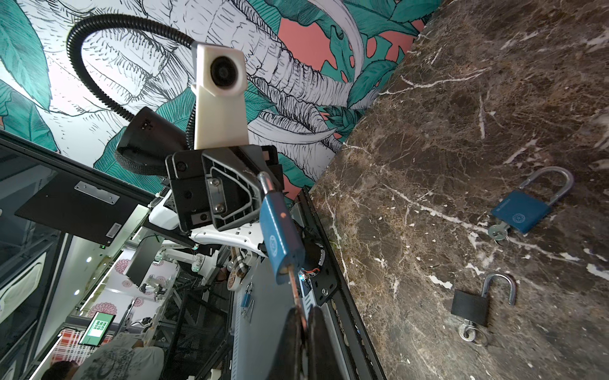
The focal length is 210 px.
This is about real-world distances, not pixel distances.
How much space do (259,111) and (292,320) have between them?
0.639 meters

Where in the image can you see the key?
(294, 286)

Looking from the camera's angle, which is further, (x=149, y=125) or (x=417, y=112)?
(x=417, y=112)

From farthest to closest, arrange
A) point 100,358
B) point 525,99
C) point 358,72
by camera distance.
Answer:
point 100,358 > point 358,72 > point 525,99

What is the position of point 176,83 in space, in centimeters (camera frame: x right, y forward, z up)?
(-33.5, 56.9, 28.4)

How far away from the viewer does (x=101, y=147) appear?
23.87 inches

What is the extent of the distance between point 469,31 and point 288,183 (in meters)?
0.582

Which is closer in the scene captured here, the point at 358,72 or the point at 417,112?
the point at 417,112

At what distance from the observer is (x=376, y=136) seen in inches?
21.40

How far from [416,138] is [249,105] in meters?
0.456

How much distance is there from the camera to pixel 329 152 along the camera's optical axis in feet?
2.433

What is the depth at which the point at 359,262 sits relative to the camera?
41.9 centimetres

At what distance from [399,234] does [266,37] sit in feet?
1.826

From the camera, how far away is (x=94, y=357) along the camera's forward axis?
1.545 meters

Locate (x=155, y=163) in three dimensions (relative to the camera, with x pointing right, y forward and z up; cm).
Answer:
(-15.7, 22.8, 3.4)

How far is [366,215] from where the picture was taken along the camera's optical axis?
45.3cm

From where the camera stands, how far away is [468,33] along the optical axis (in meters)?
0.430

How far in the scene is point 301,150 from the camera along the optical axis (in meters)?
0.722
